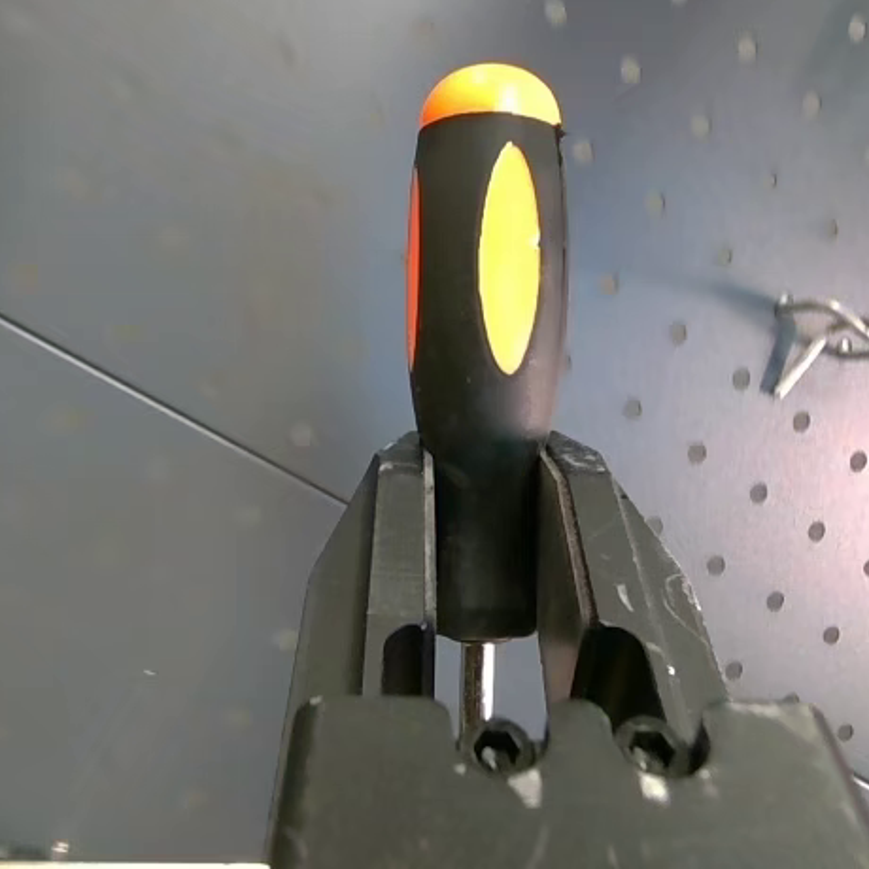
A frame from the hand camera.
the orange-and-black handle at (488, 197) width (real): 2.4 centimeters.
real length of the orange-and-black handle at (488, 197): 8.7 centimeters.
